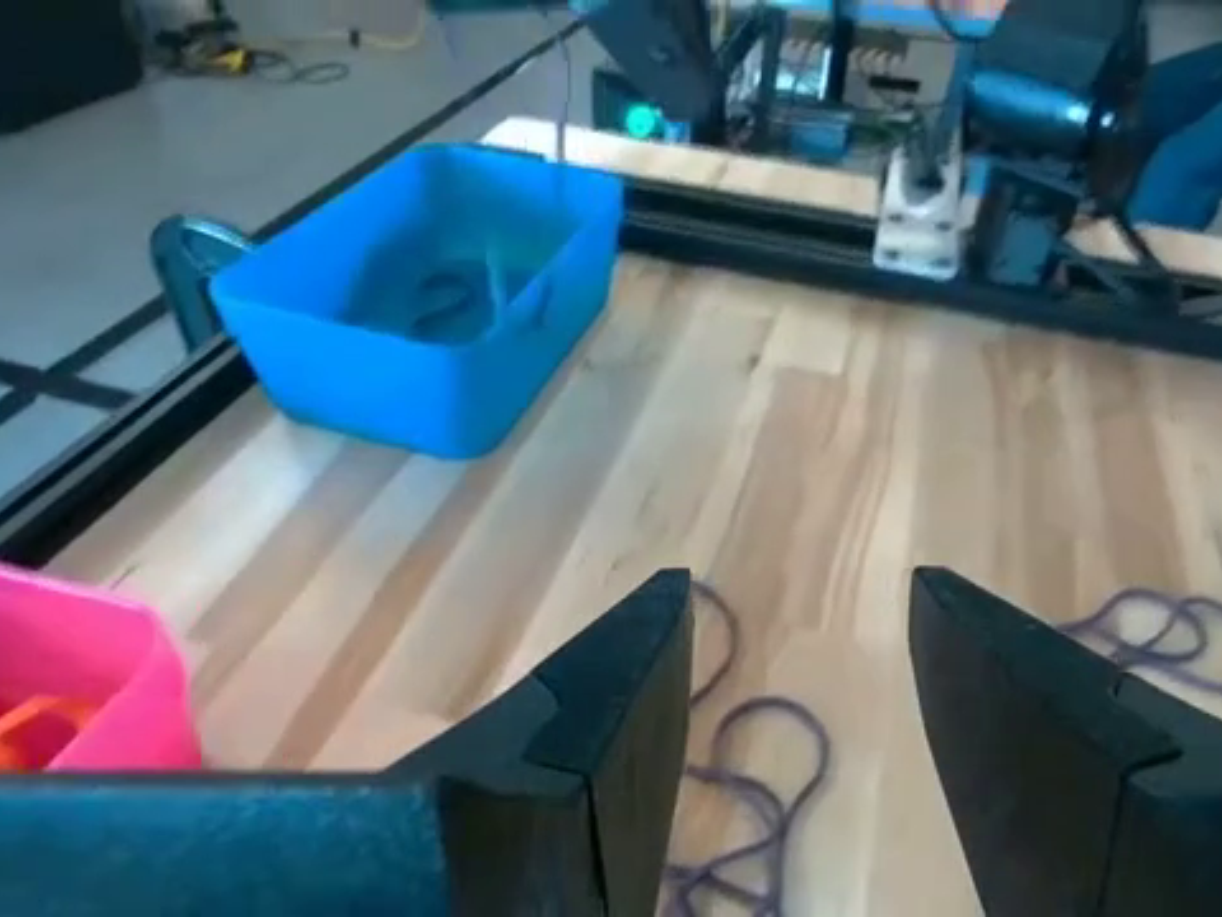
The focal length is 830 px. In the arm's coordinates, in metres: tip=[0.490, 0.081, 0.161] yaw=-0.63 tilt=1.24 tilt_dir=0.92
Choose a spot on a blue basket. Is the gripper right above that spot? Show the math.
Blue basket: pixel (388, 347)
Where the gripper would land: below the picture
Error right in the picture ≈ -0.143 m
Error up in the picture ≈ 0.209 m
Picture right, in the arm's axes = (cos(yaw), sin(yaw)) = (cos(-0.63), sin(-0.63)) = (0.808, -0.589)
Picture up, in the arm's axes = (-sin(yaw), cos(yaw)) = (0.589, 0.808)
Move = error right × picture right + error up × picture up = -0.143 × (0.808, -0.589) + 0.209 × (0.589, 0.808) = (0.008, 0.253) m
New position = tip + move = (0.490, 0.081) + (0.008, 0.253) = (0.498, 0.334) m
Distance to move = √(0.008² + 0.253²) = 0.253 m
Lined up (within 0.02 m)? 0.253 ≥ 0.02, so no
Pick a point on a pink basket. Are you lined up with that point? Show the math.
Pink basket: pixel (26, 635)
Where the gripper would land: below the picture
Error right in the picture ≈ -0.213 m
Error up in the picture ≈ 0.081 m
Picture right, in the arm's axes = (cos(yaw), sin(yaw)) = (cos(-0.63), sin(-0.63)) = (0.808, -0.589)
Picture up, in the arm's axes = (-sin(yaw), cos(yaw)) = (0.589, 0.808)
Move = error right × picture right + error up × picture up = -0.213 × (0.808, -0.589) + 0.081 × (0.589, 0.808) = (-0.124, 0.191) m
New position = tip + move = (0.490, 0.081) + (-0.124, 0.191) = (0.366, 0.272) m
Distance to move = √((-0.124)² + 0.191²) = 0.228 m
Lined up (within 0.02 m)? 0.228 ≥ 0.02, so no
